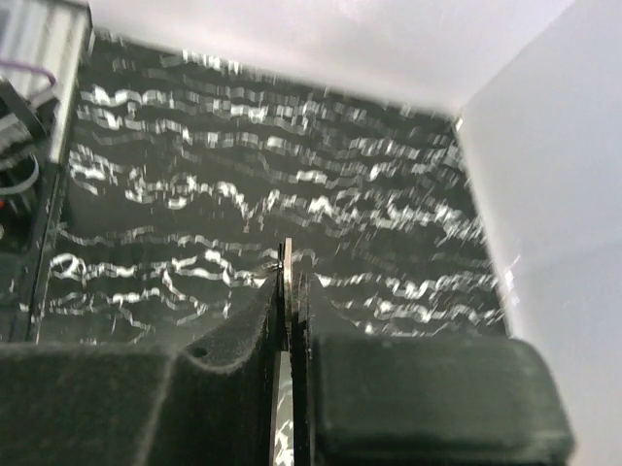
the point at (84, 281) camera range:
44.2 centimeters
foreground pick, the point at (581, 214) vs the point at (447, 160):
the point at (581, 214)
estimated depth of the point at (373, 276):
60.1 centimeters
